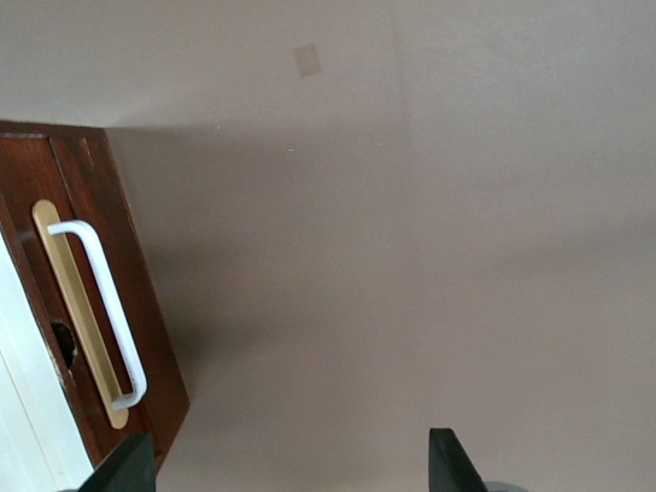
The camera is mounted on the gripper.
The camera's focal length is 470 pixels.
Estimate depth: point (197, 92). I need it in cm. Format: JSON -> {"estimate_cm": 49.6}
Camera distance of point (291, 422)? I need it in cm. Format: JSON -> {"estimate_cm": 59.1}
What's the camera depth reading for point (607, 138)? I need it in cm. Format: JSON -> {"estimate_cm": 51.2}
Where along the depth axis is point (521, 451), counting from the camera? I need it in cm. Format: JSON -> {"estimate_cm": 60.5}
